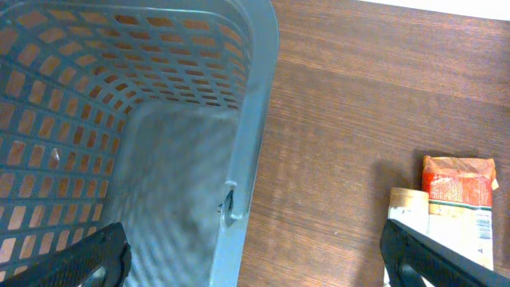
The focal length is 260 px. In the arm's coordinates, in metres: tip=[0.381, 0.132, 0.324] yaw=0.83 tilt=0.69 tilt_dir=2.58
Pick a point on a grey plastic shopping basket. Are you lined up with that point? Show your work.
Grey plastic shopping basket: at (137, 78)
Spot straight below the gripper: (284, 210)
Gap right in the picture ≈ -0.199 m
Gap up in the picture ≈ 0.180 m
Picture right, in the arm's axes = (cos(yaw), sin(yaw)) = (cos(0.83), sin(0.83)) = (0.675, 0.738)
Picture up, in the arm's axes = (-sin(yaw), cos(yaw)) = (-0.738, 0.675)
Move = gap right · picture right + gap up · picture up = -0.199 · (0.675, 0.738) + 0.180 · (-0.738, 0.675) = (-0.267, -0.025) m
Target = tip + move = (0.381, 0.132) + (-0.267, -0.025) = (0.114, 0.107) m
Distance to move = √((-0.267)² + (-0.025)²) = 0.268 m
Lined up (within 0.02 m)? 0.268 ≥ 0.02, so no
